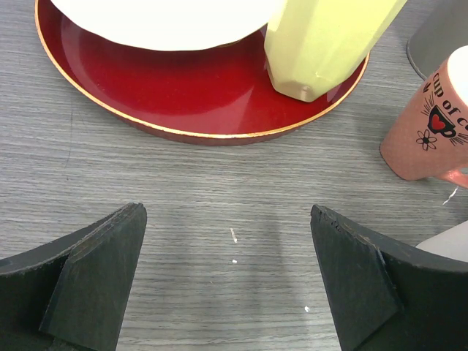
To push the cup seen at x=425, y=145 off the farther of the photo's left and right edges, which side of it do I poke, right or left?
Answer: Right.
After a vertical cut through the gripper's center, which piece, right or left, should I keep to get rid of the cup seen at x=425, y=145?
Answer: Left.
